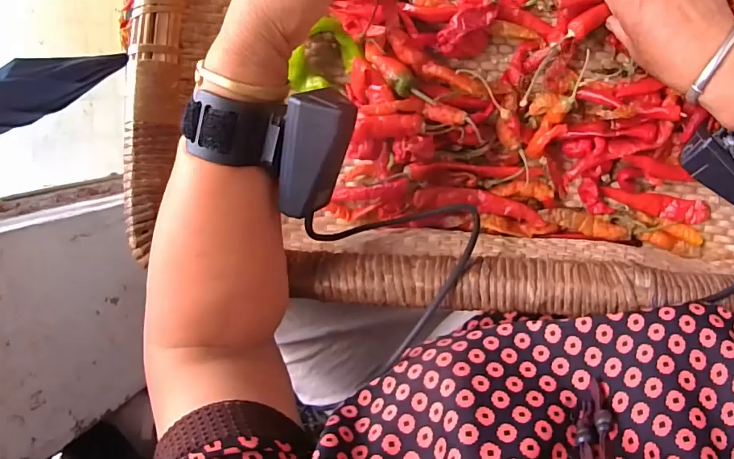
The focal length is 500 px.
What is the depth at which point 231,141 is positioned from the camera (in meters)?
0.250

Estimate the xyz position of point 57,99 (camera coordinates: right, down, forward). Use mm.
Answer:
(-476, -174, 627)

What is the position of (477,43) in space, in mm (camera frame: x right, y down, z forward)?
(84, -141, 353)

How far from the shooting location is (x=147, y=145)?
0.336 meters

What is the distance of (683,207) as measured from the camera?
1.131 ft

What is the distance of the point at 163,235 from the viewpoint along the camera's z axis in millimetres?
268

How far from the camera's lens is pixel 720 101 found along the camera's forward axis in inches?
8.66

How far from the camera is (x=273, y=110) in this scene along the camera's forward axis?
25.8 centimetres

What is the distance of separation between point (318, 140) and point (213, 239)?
0.259ft

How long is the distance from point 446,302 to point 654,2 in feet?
0.728

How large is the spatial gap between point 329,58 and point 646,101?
0.848ft

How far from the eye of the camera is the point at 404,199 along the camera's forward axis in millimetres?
387

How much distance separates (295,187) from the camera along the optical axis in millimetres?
267

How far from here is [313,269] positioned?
0.327m

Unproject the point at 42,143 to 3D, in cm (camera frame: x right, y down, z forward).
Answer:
(-55.6, -12.0, 70.5)
